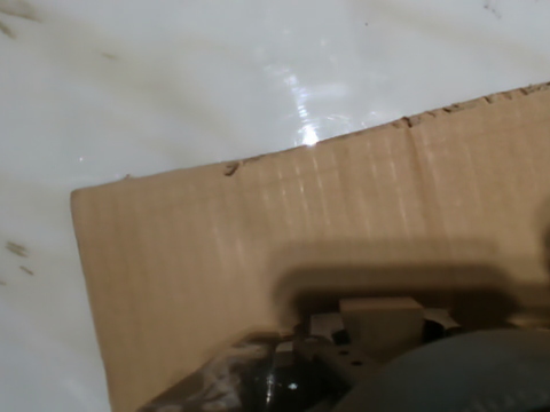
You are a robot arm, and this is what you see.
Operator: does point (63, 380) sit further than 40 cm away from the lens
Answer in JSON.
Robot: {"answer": false}
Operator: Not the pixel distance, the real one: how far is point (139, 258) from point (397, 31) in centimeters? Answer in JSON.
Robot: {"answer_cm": 14.6}
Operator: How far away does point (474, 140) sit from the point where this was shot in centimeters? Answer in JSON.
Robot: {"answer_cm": 21.5}
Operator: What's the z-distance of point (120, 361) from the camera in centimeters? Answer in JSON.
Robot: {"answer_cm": 21.6}
